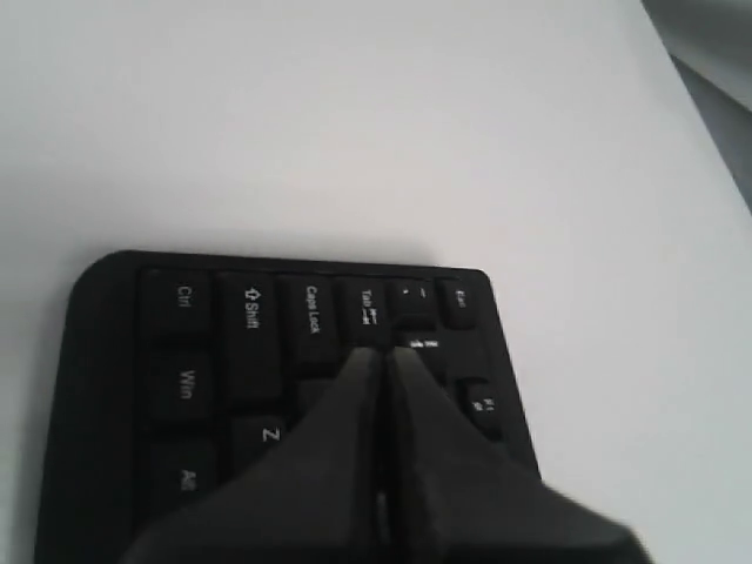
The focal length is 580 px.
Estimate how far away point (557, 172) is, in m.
0.31
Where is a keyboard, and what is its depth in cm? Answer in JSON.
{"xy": [196, 357], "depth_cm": 15.5}
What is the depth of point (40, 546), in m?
0.13
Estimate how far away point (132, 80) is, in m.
0.20
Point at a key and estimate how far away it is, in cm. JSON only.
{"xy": [247, 294], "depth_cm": 16.9}
